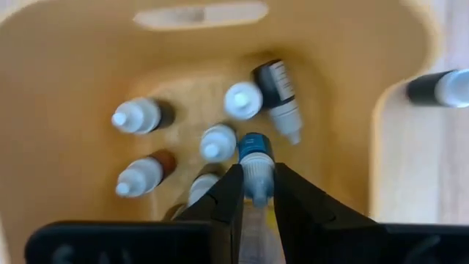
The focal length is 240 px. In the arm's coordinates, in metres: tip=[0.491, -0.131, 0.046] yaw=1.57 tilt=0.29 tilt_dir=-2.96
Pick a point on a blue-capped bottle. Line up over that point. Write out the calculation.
Blue-capped bottle: pixel (256, 156)
Spot straight below the gripper: (258, 175)
Offset right in the picture ≈ -0.001 m
Offset up in the picture ≈ 0.009 m
Picture right, in the arm's axes = (cos(yaw), sin(yaw)) = (cos(1.57), sin(1.57)) = (0.001, 1.000)
Picture up, in the arm's axes = (-sin(yaw), cos(yaw)) = (-1.000, 0.001)
Move = offset right · picture right + offset up · picture up = -0.001 · (0.001, 1.000) + 0.009 · (-1.000, 0.001) = (-0.009, -0.001) m
Goal = tip + move = (0.491, -0.131) + (-0.009, -0.001) = (0.482, -0.132) m
Length of the move = √((-0.009)² + (-0.001)²) = 0.009 m
Lined up before the move (within 0.02 m)? 0.009 < 0.02, so yes
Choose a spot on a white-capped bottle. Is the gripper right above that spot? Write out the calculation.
White-capped bottle: pixel (217, 149)
Spot straight below the gripper: (258, 175)
Offset right in the picture ≈ -0.019 m
Offset up in the picture ≈ 0.011 m
Picture right, in the arm's axes = (cos(yaw), sin(yaw)) = (cos(1.57), sin(1.57)) = (0.001, 1.000)
Picture up, in the arm's axes = (-sin(yaw), cos(yaw)) = (-1.000, 0.001)
Move = offset right · picture right + offset up · picture up = -0.019 · (0.001, 1.000) + 0.011 · (-1.000, 0.001) = (-0.011, -0.019) m
Goal = tip + move = (0.491, -0.131) + (-0.011, -0.019) = (0.480, -0.150) m
Length of the move = √((-0.011)² + (-0.019)²) = 0.022 m
Lined up (within 0.02 m)? 0.022 ≥ 0.02, so no
